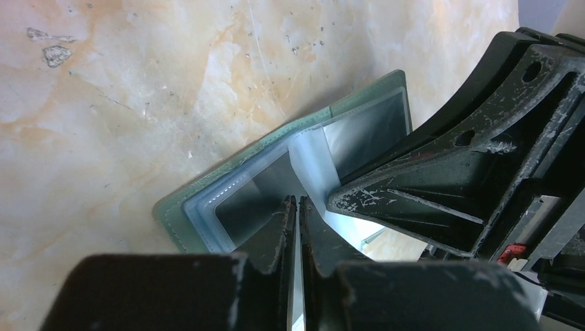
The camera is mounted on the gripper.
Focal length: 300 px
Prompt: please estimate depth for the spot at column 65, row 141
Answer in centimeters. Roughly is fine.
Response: Roughly 10 centimeters.

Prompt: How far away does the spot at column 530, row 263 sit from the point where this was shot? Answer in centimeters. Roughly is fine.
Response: Roughly 14 centimeters.

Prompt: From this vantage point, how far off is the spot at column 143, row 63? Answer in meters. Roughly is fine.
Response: Roughly 0.11 meters.

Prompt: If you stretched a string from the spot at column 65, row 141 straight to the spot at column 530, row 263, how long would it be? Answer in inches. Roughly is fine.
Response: Roughly 8 inches.

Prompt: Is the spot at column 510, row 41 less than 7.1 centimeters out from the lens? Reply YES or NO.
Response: NO.

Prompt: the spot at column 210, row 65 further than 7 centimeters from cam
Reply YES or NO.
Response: YES.

